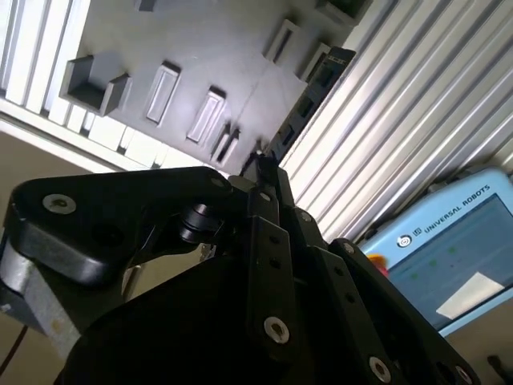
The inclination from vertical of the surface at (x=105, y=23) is 87°.
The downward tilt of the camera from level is 60°.
